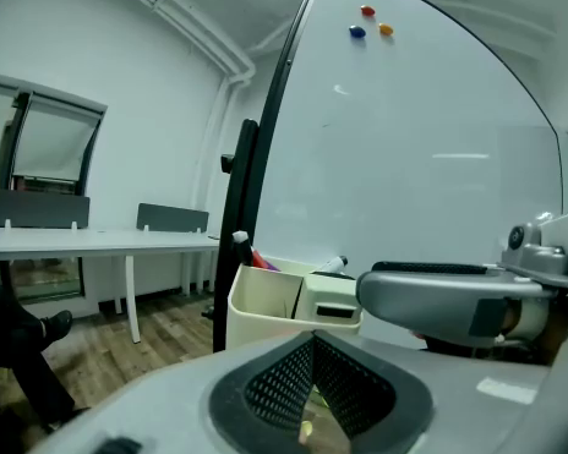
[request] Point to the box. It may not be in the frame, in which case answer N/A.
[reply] (268, 304)
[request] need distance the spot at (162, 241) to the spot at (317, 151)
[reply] Estimated: 151.0 cm.
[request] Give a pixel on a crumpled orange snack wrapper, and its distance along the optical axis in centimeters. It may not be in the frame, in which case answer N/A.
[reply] N/A
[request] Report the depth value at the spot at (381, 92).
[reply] 22.8 cm or so.
